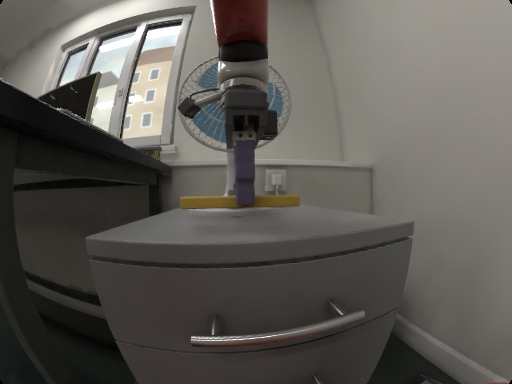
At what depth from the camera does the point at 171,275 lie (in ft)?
0.53

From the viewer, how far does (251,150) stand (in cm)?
21.1

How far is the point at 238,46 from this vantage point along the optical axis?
0.704 feet

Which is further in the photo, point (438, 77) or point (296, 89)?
point (296, 89)

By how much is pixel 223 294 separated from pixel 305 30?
5.381 feet

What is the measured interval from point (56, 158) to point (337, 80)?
136.0 centimetres

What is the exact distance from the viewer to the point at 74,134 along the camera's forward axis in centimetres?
16.6

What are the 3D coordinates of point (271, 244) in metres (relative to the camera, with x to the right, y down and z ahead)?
(0.015, 0.049, 0.174)

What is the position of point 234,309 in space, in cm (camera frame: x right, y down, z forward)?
(-2.2, 12.0, 16.9)

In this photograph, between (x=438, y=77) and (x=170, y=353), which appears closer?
(x=170, y=353)

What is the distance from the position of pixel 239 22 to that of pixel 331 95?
1108 millimetres

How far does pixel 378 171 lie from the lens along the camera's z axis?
77.2cm

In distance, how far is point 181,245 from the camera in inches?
6.40

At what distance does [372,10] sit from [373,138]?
0.72m

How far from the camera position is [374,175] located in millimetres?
802

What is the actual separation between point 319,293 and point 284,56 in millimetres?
1306

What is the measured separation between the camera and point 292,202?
0.761 ft

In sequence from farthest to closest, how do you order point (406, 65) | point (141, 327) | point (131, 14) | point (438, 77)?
point (131, 14) → point (406, 65) → point (438, 77) → point (141, 327)

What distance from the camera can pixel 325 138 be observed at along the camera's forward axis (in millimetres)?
1050

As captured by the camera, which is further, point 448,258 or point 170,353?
point 448,258

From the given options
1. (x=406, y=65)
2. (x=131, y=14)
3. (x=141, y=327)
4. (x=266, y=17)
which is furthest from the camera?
(x=131, y=14)

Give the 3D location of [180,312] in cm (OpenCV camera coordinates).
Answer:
(-7.8, 12.5, 16.1)

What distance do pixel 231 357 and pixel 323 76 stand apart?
1398 millimetres
